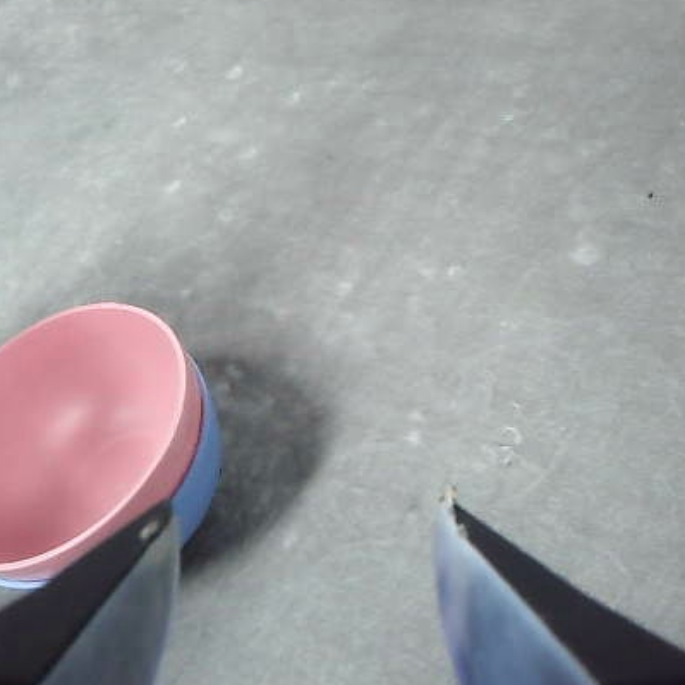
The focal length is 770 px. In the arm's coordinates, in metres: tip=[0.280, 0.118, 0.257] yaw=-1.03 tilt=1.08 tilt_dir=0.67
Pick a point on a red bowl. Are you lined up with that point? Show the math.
Red bowl: at (62, 433)
Where the gripper would land if lowered vertically: below the image
Offset right in the image ≈ -0.197 m
Offset up in the image ≈ 0.194 m
Image right, in the arm's axes = (cos(yaw), sin(yaw)) = (cos(-1.03), sin(-1.03)) = (0.515, -0.857)
Image up, in the arm's axes = (-sin(yaw), cos(yaw)) = (0.857, 0.515)
Move = offset right * image right + offset up * image up = -0.197 * (0.515, -0.857) + 0.194 * (0.857, 0.515) = (0.065, 0.269) m
Target = tip + move = (0.280, 0.118) + (0.065, 0.269) = (0.345, 0.387) m
Distance to move = sqrt(0.065^2 + 0.269^2) = 0.277 m
Lined up (within 0.02 m)? 0.277 >= 0.02, so no
